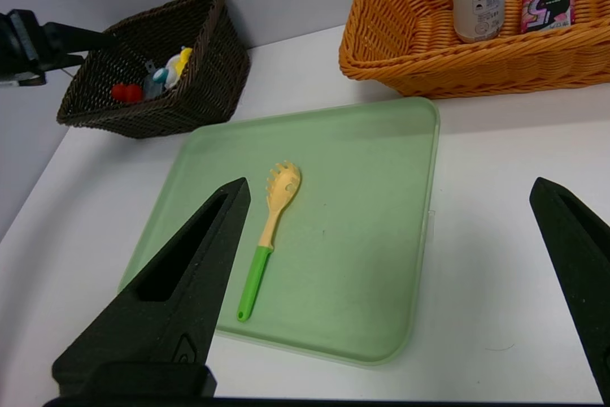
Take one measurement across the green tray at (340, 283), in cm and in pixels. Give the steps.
Actual span ≈ 27.2 cm
Opposite edges: (258, 341), (307, 111)
Span in pixels = sqrt((307 - 258)^2 + (341 - 111)^2) = 235 px
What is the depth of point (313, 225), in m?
0.385
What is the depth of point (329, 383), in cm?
30.3
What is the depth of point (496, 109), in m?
0.369
